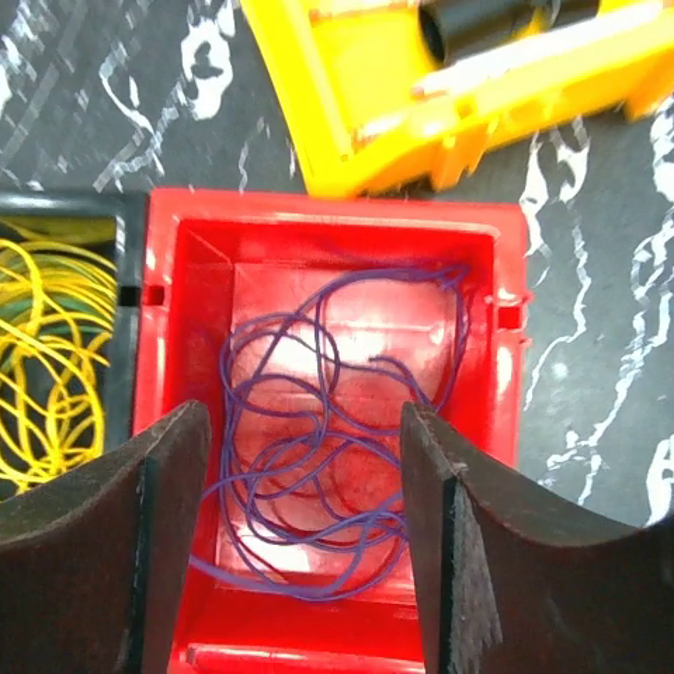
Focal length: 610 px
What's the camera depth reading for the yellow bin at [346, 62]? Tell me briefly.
Roughly 0.269 m from the viewpoint.
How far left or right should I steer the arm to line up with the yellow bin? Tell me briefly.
Just about 0.016 m right.
